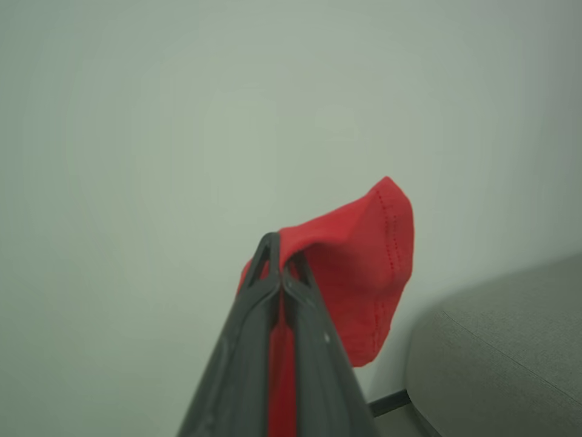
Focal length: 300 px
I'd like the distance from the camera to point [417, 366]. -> Roughly 0.593 meters.
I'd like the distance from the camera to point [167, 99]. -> Roughly 0.390 meters.
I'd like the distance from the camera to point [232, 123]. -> Roughly 0.428 meters.
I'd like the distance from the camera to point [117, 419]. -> Roughly 0.473 meters.
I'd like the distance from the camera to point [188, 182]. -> Roughly 0.427 meters.
